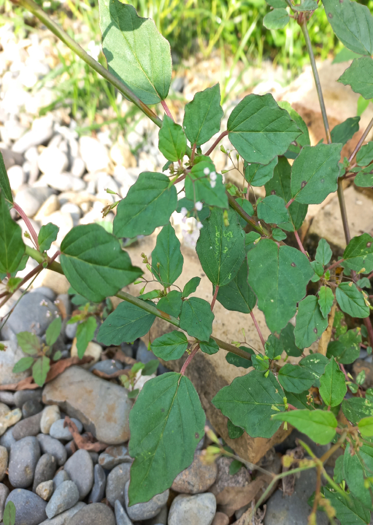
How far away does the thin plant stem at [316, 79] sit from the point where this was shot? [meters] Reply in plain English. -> The thin plant stem at [316, 79] appears at a camera distance of 0.311 m.
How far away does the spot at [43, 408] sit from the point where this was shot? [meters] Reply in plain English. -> The spot at [43, 408] appears at a camera distance of 0.373 m.
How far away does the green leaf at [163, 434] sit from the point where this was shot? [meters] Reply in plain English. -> The green leaf at [163, 434] appears at a camera distance of 0.245 m.
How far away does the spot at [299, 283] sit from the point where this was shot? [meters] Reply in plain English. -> The spot at [299, 283] appears at a camera distance of 0.232 m.
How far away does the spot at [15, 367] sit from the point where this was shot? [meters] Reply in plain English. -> The spot at [15, 367] appears at a camera distance of 0.373 m.
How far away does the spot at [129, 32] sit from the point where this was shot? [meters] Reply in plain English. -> The spot at [129, 32] appears at a camera distance of 0.242 m.
